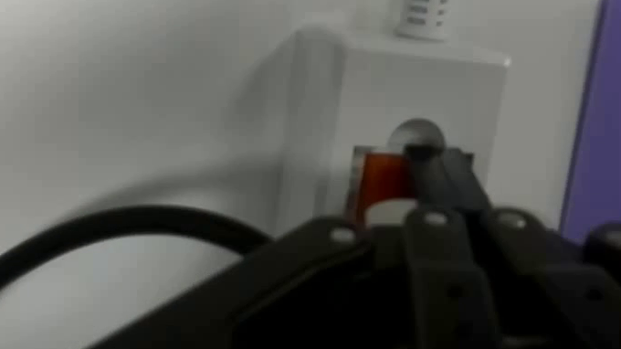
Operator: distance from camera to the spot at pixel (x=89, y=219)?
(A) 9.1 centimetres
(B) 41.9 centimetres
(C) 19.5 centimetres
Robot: (C) 19.5 centimetres
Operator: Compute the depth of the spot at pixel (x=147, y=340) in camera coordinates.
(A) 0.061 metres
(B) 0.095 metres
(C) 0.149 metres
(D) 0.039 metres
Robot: (B) 0.095 metres
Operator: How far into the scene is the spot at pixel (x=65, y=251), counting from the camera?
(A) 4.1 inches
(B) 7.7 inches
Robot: (B) 7.7 inches
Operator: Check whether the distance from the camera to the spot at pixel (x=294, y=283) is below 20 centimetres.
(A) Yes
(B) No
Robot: (A) Yes
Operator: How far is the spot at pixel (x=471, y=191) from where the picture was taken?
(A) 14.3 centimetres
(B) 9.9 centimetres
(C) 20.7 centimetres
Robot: (A) 14.3 centimetres
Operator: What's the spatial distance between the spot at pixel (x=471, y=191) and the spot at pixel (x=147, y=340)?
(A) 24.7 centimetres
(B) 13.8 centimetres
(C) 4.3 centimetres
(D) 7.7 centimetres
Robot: (D) 7.7 centimetres
